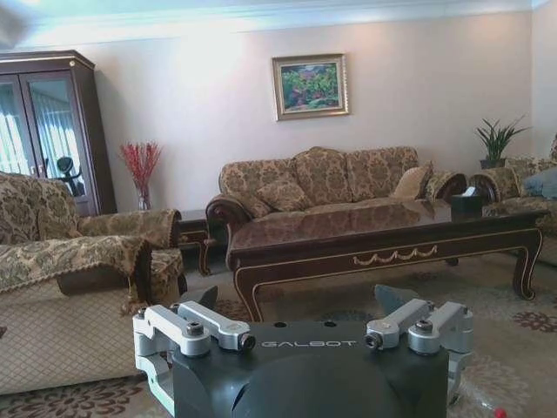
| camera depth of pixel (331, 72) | 3.6 metres |
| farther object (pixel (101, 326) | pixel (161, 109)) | pixel (161, 109) |
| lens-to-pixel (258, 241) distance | 1.8 metres |
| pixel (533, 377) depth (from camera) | 1.3 metres |
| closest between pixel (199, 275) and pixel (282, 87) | pixel (199, 275) |
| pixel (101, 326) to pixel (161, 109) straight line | 2.6 metres |
